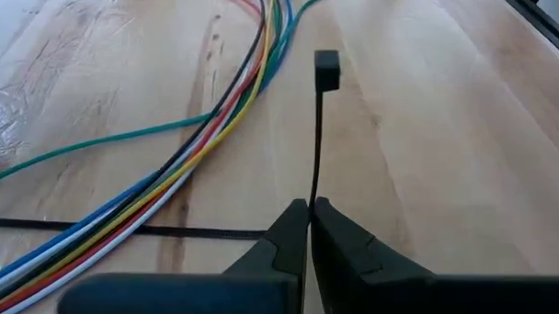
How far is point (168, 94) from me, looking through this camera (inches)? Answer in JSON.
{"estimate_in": 6.7}

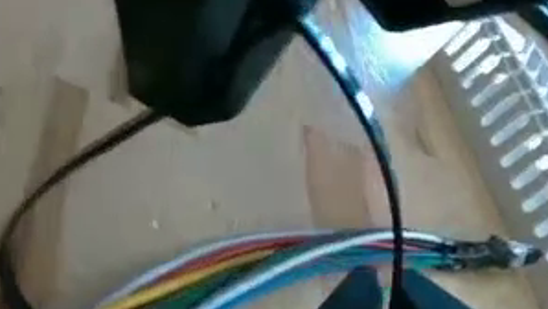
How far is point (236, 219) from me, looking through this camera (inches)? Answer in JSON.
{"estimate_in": 7.1}

